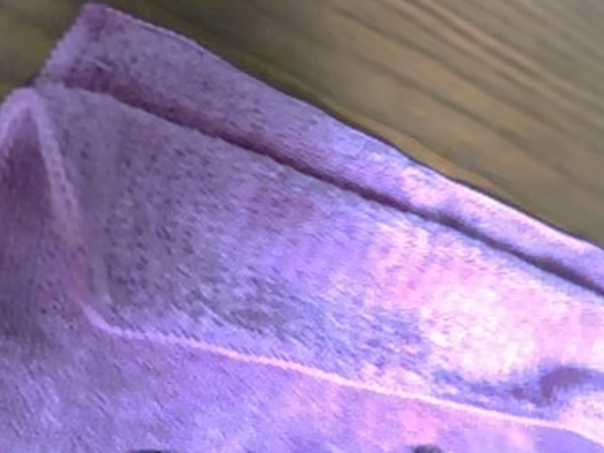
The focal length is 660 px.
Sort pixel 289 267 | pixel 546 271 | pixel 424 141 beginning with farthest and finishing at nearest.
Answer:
pixel 546 271
pixel 424 141
pixel 289 267

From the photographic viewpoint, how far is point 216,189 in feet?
0.559

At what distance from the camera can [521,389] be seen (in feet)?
0.794

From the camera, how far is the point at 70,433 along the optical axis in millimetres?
158

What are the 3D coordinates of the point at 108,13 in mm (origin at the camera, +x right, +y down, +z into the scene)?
(-49, -54, 166)

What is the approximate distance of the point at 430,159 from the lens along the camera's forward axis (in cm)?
22.8

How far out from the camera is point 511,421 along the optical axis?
0.245 metres

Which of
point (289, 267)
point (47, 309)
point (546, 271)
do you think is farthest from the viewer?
point (546, 271)

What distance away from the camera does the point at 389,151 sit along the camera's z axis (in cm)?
21.1

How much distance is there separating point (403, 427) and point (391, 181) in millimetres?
80

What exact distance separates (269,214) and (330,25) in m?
0.066

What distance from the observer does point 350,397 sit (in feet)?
0.665

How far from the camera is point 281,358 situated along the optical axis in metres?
0.185

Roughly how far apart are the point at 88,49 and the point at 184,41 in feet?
0.084

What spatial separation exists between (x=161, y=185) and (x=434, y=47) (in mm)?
113

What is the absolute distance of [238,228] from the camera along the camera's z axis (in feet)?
0.577

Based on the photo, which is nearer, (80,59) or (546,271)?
(80,59)

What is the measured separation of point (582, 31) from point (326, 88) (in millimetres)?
128

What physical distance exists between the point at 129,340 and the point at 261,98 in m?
0.075

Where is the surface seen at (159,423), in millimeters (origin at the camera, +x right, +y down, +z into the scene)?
(-37, 51, 169)

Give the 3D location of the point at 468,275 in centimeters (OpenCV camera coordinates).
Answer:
(5.5, 1.6, 22.1)

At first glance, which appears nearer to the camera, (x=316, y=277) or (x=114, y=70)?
(x=114, y=70)
